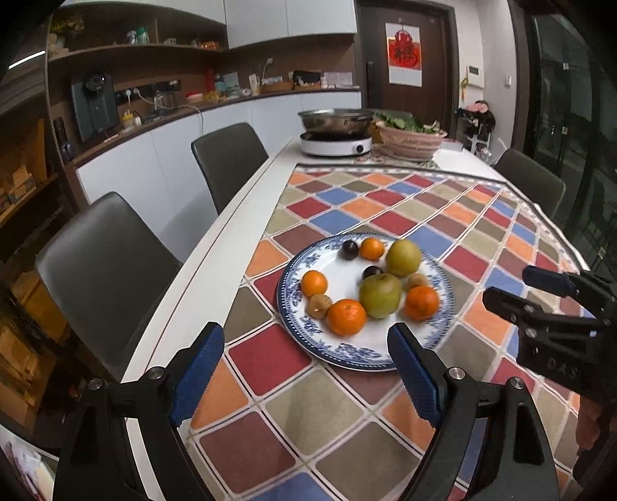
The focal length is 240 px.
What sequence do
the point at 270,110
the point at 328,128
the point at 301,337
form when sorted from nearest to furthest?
the point at 301,337, the point at 328,128, the point at 270,110

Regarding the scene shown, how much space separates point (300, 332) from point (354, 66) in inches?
85.71

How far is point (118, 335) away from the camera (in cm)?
48.7

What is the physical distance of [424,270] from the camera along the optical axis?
29.4 centimetres

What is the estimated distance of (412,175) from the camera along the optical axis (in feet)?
1.89

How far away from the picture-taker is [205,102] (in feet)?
4.28

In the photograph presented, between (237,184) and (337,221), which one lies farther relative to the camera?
(237,184)

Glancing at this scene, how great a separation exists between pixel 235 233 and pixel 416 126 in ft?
2.48

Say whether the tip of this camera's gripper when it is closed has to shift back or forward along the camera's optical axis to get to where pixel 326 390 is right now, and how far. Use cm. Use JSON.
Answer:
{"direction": "forward", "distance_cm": 7.1}

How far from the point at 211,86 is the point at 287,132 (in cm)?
90.8

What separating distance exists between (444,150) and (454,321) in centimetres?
91.2

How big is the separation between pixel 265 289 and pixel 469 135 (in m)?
2.26

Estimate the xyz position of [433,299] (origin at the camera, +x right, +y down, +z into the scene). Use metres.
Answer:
(0.138, 0.040, 0.228)

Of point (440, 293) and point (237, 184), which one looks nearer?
point (440, 293)

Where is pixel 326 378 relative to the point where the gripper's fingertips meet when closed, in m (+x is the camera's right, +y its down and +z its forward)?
(0.021, 0.079, 0.081)

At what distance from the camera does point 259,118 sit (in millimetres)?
1660

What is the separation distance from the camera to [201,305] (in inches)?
11.61

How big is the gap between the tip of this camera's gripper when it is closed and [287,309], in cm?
13.7

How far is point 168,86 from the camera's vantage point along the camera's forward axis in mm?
1077

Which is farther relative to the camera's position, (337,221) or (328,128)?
(328,128)

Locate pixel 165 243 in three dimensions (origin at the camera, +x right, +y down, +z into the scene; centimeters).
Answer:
(-61.2, -8.1, 90.7)

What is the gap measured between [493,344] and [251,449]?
28.3 centimetres

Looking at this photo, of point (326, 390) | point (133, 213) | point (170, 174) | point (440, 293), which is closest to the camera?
point (326, 390)

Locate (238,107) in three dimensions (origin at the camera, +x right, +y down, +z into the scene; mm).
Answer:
(-479, -1101, 1382)

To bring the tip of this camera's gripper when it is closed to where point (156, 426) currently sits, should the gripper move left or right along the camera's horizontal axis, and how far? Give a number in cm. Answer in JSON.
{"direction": "left", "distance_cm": 4.4}

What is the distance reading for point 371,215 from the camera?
1.403 feet

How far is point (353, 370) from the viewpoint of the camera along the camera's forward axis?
215 millimetres
